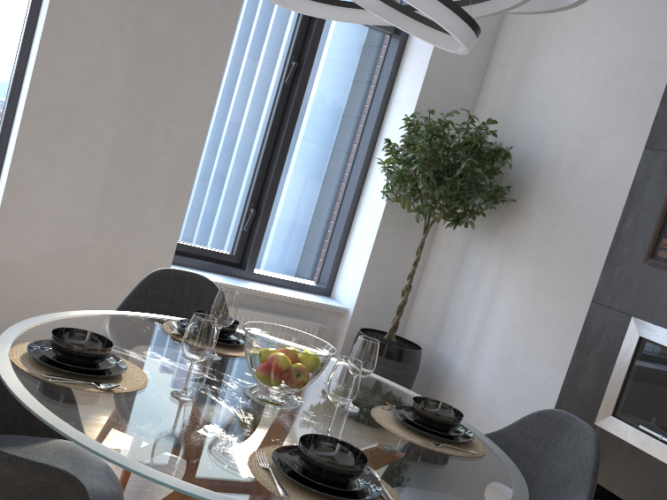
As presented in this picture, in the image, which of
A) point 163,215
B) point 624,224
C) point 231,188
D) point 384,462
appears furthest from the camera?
point 231,188

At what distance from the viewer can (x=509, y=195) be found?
4.84 m

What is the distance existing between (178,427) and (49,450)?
21.7 inches

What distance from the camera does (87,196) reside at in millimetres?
4275

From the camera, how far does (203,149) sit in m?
5.00

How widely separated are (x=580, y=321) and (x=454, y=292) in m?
1.06

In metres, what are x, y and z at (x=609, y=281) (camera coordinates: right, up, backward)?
(1.26, -0.14, -3.66)

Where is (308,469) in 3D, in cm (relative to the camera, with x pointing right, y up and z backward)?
(-5, -48, -169)

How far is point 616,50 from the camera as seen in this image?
436 centimetres

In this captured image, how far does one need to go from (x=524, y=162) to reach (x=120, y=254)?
2.45 m

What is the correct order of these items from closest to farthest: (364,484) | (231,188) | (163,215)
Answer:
(364,484) < (163,215) < (231,188)

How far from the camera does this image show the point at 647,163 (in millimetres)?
3617

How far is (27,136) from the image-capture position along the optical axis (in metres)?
4.07

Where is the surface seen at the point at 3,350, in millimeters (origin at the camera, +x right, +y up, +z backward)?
(-837, -255, -1947)

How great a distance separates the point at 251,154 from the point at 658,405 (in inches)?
115

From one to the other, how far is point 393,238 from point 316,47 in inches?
52.8

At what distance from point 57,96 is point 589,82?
2.91 m

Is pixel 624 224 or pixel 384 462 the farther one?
pixel 624 224

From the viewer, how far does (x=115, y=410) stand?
70.1 inches

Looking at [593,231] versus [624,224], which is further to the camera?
[593,231]

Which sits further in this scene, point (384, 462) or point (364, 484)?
point (384, 462)

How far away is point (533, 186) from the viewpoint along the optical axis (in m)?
4.67

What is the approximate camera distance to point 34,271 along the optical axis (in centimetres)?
423
